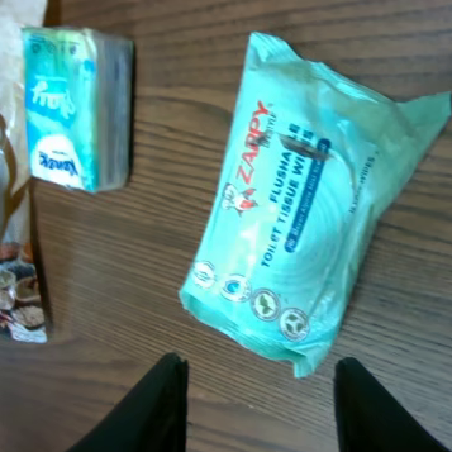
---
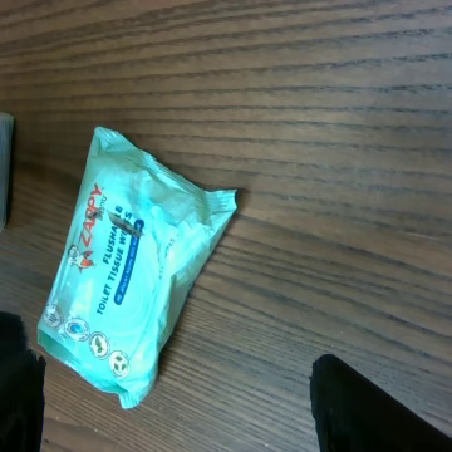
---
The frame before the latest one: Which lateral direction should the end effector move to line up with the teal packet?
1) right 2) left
1)
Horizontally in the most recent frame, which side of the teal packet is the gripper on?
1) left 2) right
2)
